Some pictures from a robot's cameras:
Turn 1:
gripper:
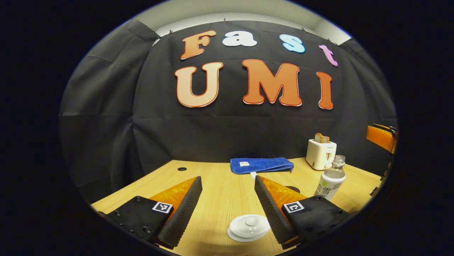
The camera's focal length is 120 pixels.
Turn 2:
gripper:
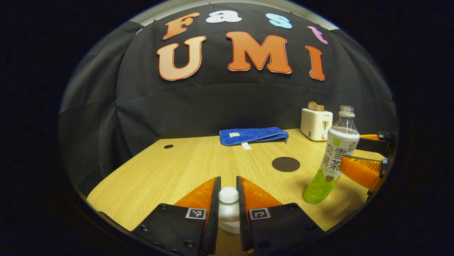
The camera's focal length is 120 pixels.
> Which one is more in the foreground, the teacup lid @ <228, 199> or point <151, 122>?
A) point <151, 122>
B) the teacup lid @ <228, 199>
B
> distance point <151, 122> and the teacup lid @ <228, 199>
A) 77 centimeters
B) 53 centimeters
A
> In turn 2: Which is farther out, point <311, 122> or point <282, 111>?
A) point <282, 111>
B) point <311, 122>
A
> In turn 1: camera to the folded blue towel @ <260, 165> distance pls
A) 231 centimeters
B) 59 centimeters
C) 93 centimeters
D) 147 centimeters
B
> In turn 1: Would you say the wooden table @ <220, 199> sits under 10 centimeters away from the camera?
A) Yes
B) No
B
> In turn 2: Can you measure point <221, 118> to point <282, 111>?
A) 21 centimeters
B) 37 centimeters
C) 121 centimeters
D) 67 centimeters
B
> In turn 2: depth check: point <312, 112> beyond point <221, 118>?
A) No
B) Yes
A
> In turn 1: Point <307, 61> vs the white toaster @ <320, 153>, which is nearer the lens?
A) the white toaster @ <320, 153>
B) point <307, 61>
A
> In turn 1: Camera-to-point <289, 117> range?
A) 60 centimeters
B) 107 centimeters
A
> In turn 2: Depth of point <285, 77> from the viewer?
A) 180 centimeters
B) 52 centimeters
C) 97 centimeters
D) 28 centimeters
B
